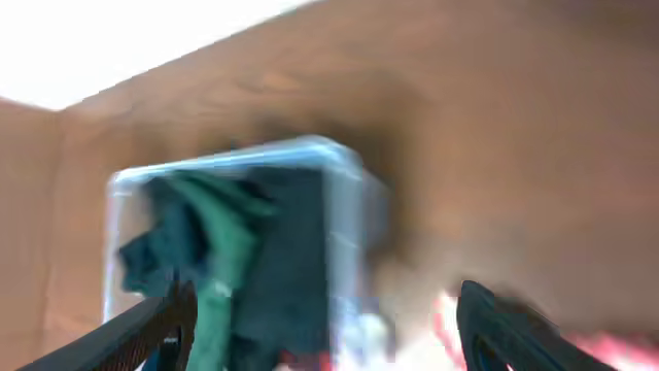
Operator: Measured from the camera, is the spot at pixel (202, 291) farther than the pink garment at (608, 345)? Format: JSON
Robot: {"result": true}
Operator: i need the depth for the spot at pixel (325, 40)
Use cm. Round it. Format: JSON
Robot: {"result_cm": 46}
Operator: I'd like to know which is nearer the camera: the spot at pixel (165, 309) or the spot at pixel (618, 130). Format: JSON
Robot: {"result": "spot at pixel (165, 309)"}
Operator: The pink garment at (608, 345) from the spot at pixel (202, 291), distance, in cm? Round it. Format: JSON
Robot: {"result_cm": 39}
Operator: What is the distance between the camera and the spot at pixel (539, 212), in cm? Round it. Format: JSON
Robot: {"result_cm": 32}
